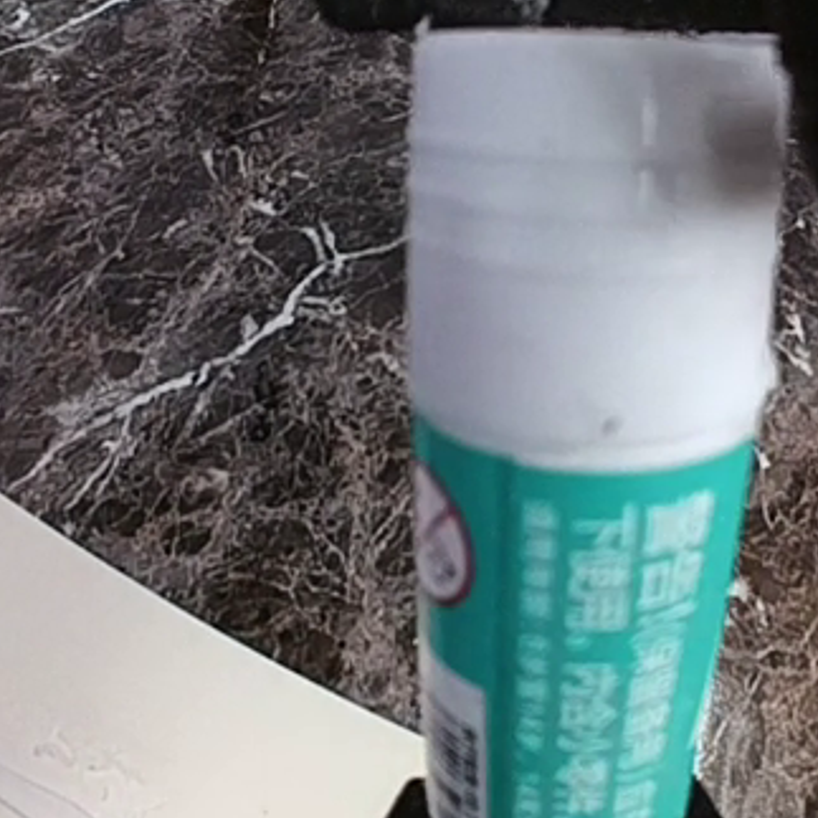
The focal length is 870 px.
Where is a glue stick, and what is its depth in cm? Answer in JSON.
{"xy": [593, 168], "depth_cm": 4.3}
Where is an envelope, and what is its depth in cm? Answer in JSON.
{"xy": [49, 761], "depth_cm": 23.8}
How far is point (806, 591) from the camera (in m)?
0.381
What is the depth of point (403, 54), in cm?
52.5
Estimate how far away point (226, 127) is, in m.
0.438
